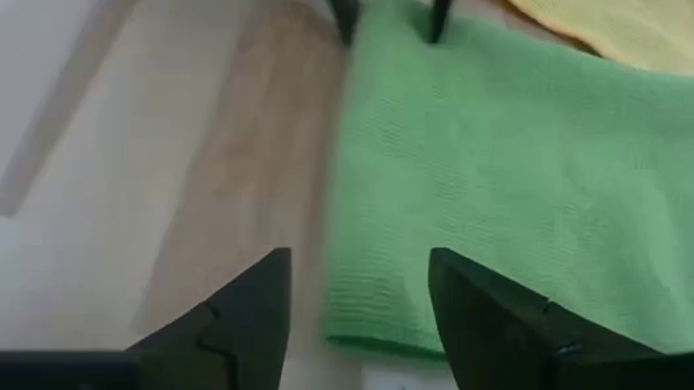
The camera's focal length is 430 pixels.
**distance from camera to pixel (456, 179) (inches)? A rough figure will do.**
That's 6in.

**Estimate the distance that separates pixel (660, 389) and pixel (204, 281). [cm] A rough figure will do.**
About 11cm apart.

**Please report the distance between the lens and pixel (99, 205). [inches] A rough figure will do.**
Maybe 5in.

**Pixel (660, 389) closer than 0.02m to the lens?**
nope

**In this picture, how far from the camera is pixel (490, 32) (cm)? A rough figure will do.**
20cm from the camera.

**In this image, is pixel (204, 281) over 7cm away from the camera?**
yep

